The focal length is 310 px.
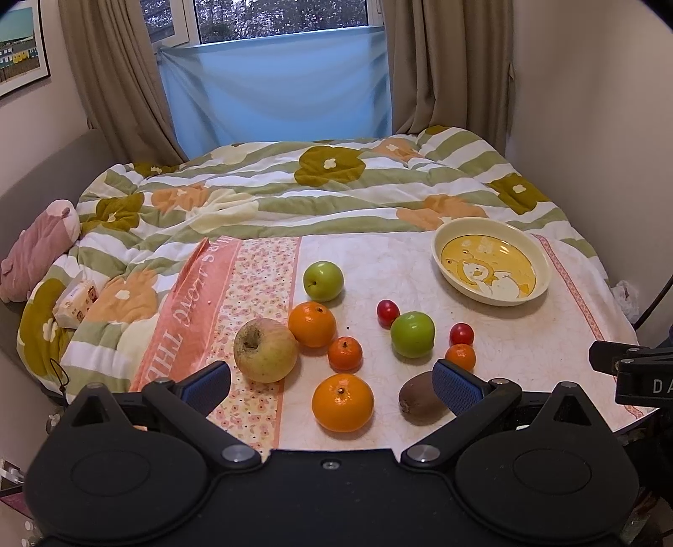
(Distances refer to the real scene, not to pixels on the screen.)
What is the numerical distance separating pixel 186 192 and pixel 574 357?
122.1cm

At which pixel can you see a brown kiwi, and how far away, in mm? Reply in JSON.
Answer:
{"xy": [421, 400], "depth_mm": 289}

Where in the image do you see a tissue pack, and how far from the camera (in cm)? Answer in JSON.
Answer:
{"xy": [76, 299], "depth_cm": 63.9}

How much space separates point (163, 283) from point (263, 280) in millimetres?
487

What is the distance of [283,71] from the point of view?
125.5 cm

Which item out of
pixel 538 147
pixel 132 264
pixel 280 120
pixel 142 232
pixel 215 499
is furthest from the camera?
pixel 280 120

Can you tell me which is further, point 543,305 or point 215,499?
point 543,305

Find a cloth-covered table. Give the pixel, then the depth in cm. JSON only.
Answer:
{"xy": [526, 349], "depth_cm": 34.9}

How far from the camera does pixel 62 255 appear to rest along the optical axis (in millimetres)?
741

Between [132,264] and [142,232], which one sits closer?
[132,264]

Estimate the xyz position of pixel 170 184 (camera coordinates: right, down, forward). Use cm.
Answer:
(-65.5, -43.5, 110.5)

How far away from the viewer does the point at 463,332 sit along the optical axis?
13.86 inches

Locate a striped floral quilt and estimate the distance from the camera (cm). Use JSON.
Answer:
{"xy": [295, 185], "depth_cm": 103.8}

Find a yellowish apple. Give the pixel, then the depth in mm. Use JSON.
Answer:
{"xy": [265, 349], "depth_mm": 316}

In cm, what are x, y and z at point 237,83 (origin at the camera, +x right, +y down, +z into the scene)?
(-47.2, -104.2, 127.7)

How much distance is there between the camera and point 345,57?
1.228 meters

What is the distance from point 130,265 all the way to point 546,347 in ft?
3.531

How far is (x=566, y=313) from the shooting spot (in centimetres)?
37.8

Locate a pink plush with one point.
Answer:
(34, 248)

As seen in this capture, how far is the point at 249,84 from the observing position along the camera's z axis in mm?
1284

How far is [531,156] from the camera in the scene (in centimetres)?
116.7

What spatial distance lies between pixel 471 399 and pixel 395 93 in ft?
4.874

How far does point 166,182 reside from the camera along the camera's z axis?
44.74 inches
